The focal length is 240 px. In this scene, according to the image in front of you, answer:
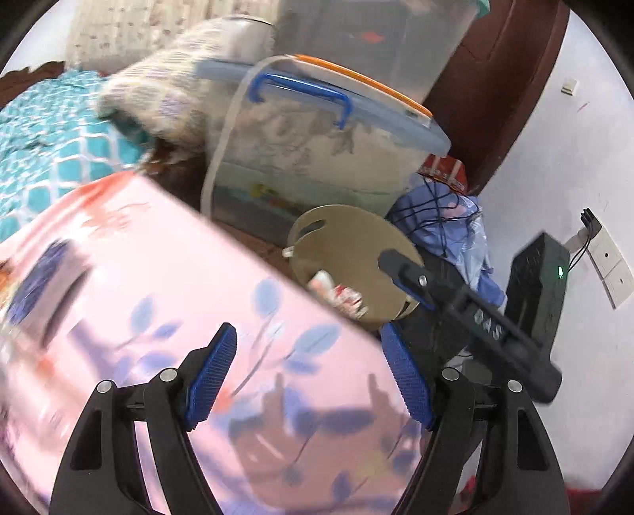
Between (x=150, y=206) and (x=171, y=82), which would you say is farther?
(x=171, y=82)

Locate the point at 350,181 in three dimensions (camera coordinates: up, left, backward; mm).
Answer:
(145, -67, -395)

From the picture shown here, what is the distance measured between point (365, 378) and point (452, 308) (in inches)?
5.23

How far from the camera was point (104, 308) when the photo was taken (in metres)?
0.185

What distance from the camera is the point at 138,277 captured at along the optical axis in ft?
0.726

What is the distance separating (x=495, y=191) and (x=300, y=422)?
1.147 meters

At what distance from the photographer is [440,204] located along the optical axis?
60.2cm

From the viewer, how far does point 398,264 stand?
0.161 m

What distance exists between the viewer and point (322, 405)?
0.191 m

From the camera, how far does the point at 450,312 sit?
11.7 cm

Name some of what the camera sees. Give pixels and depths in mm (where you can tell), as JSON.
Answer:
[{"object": "green light", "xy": [560, 271]}, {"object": "teal patterned blanket", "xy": [48, 150]}, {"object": "tan round trash bin", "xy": [348, 245], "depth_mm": 449}, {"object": "pink floral bedsheet", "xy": [167, 301], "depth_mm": 214}, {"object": "blue handle", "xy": [304, 86], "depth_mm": 263}]

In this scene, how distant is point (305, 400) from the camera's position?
0.626 ft

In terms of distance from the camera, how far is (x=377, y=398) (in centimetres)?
20.4

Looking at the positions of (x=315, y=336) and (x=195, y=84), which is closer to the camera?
(x=315, y=336)

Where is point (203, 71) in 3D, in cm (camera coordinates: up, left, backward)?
(32.7, 18.1, -27.9)

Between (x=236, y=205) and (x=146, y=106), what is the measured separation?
0.313 metres

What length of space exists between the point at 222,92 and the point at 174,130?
0.437 ft

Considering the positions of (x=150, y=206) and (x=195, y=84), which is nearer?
(x=150, y=206)
